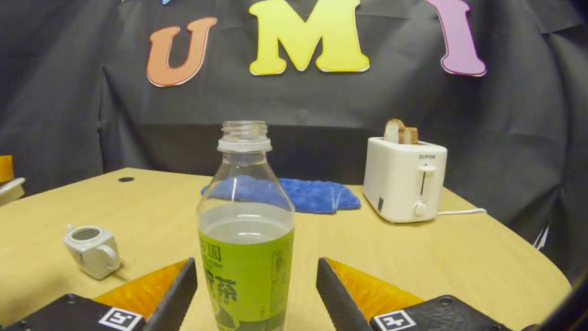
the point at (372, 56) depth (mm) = 555
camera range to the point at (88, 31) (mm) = 634
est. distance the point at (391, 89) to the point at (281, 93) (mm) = 296
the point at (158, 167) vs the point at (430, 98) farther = point at (158, 167)
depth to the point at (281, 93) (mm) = 632
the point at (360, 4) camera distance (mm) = 539
